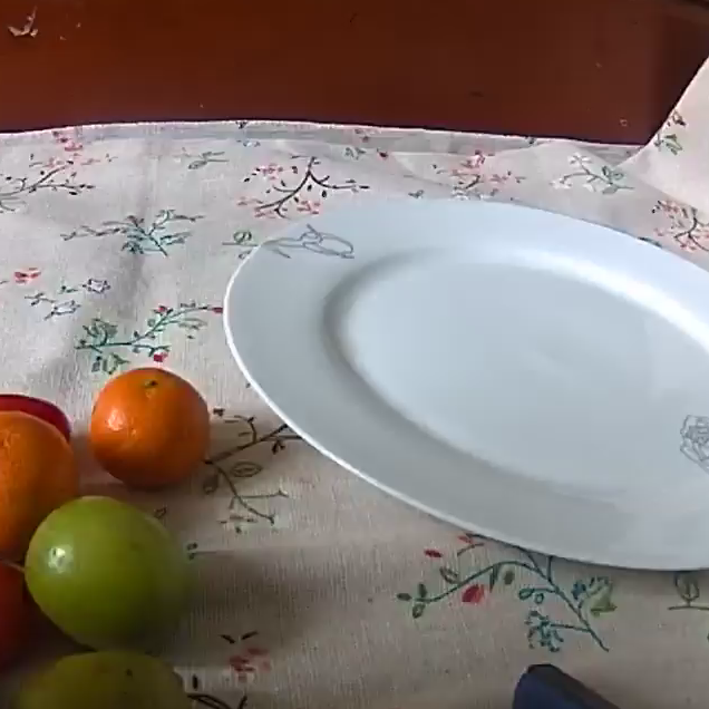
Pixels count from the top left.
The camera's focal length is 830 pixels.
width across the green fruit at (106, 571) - 3.3 cm
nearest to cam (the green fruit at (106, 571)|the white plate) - the green fruit
